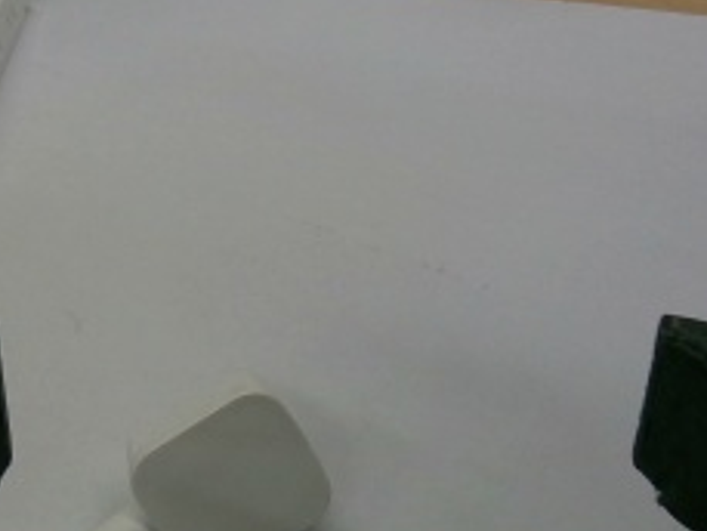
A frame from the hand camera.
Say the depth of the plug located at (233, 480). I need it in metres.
0.138 m
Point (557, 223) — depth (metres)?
0.244 m
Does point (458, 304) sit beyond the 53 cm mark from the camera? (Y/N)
N
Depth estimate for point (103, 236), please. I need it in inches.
9.3 in
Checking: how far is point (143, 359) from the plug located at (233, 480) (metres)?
0.069 m
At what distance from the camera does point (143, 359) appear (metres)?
0.194 m
